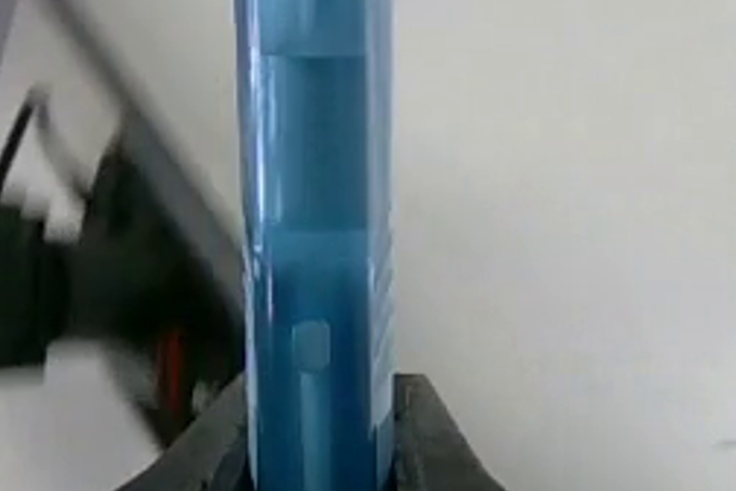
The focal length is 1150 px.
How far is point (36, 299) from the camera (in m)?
0.527
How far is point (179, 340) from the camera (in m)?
0.579
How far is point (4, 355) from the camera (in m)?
0.512
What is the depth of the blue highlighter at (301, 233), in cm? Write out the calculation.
Actual size ≈ 1.2 cm
Edge pixels: (248, 235), (391, 232)
Size in pixels = sqrt((391 - 248)^2 + (235 - 232)^2) = 143 px
Distance = focal length * actual size / size in pixels = 1150 * 1.2 / 143 = 9.7 cm
